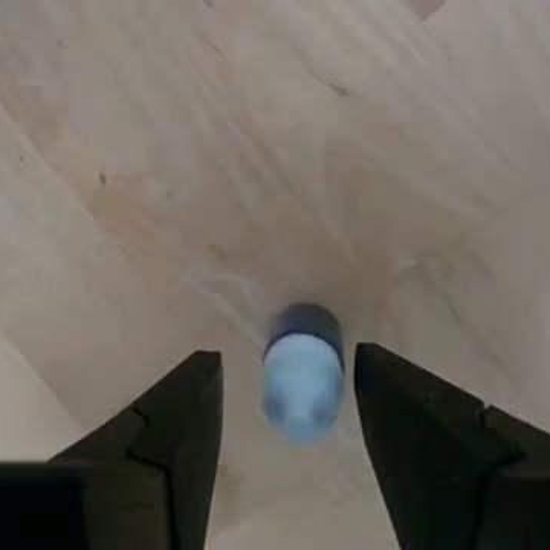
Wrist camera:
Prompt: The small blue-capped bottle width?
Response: 1.7 cm

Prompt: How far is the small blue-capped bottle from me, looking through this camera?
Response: 10.2 cm

